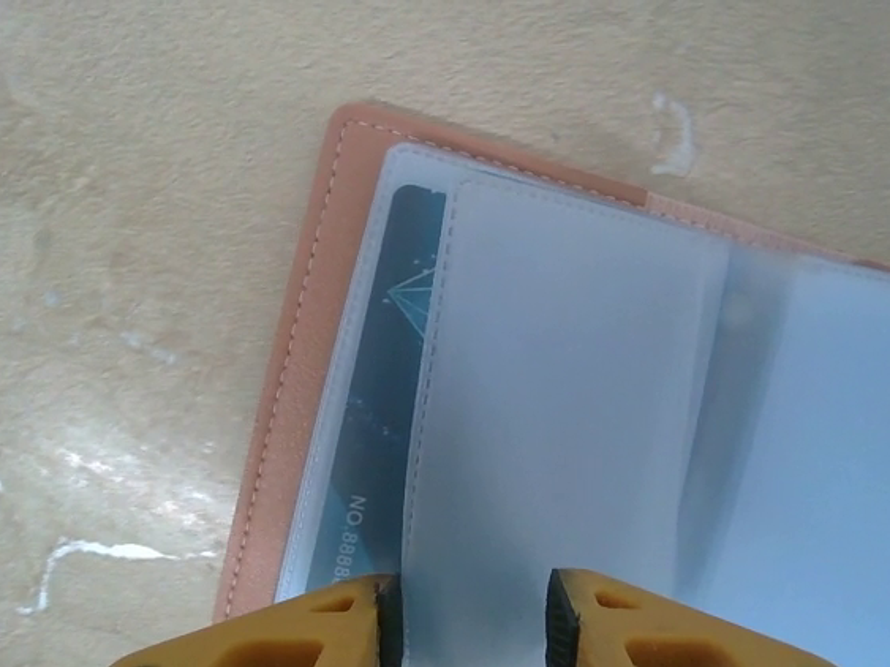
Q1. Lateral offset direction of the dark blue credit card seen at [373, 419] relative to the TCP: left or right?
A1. left

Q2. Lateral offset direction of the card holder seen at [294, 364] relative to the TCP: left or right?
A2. left

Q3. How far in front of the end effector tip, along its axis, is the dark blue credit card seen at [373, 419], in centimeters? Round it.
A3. 3

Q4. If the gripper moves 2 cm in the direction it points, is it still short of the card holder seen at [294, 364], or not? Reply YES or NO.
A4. YES

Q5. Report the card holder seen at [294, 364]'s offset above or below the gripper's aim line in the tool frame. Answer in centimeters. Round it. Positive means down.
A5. -2

